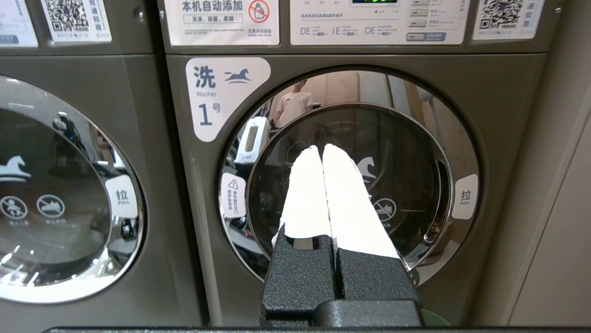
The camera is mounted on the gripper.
Operator: What's the camera-distance offset of the beige wall at (554, 231) beyond point (116, 18)?
Robot: Approximately 141 mm.
Operator: Please report the distance between the lens and point (59, 25).
Robot: Approximately 503 mm.
Operator: Point (245, 284) vs point (237, 138): is the first one nearer the camera? Reply YES or NO.
Robot: NO.
Operator: Is point (45, 70) nearer the camera than point (517, 207), or is it the reverse?
Robot: Point (45, 70).
Operator: is point (152, 274) closer than 2000 mm to the camera
Reply YES or NO.
Robot: YES.
Operator: how far away is point (517, 207) from the beige wall at (554, 231)
Robot: Approximately 80 mm.
